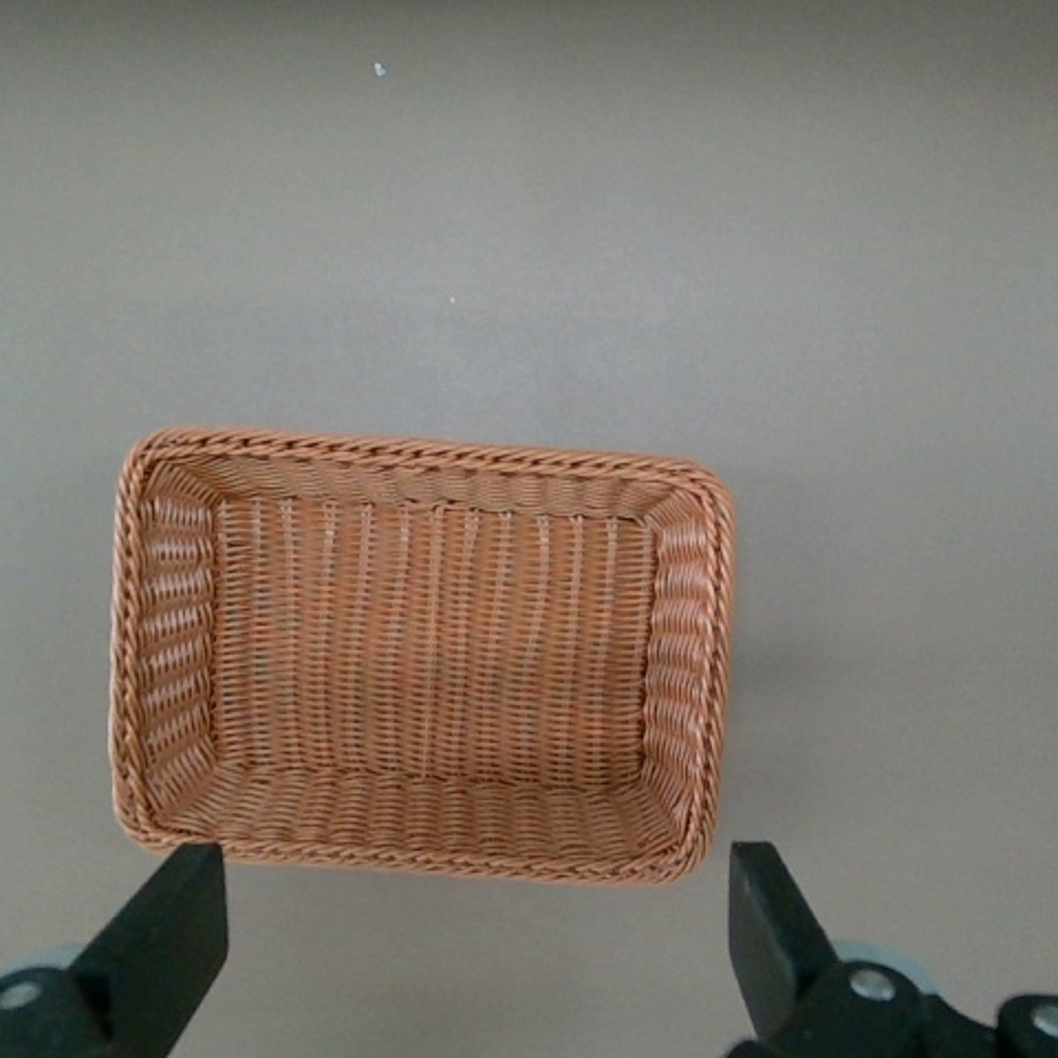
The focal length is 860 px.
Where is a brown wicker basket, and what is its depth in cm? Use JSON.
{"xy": [411, 655], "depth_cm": 53.6}
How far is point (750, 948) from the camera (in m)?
0.133
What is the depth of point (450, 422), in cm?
53.3
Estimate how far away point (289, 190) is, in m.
0.524
